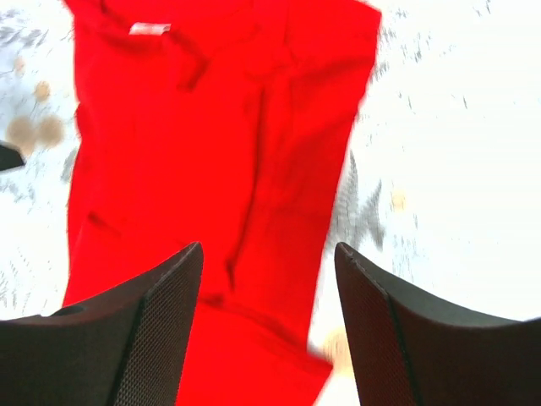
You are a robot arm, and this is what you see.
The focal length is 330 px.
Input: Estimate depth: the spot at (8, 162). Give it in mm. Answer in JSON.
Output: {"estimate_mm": 220}
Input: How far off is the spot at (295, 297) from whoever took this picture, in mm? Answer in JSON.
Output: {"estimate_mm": 253}
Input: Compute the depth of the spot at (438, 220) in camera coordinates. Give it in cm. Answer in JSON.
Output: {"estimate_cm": 22.4}
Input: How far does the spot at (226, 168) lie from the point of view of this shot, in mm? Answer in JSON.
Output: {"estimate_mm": 252}
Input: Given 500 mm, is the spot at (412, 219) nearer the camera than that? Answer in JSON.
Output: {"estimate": true}
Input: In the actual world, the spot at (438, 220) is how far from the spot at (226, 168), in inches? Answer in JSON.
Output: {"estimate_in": 6.1}
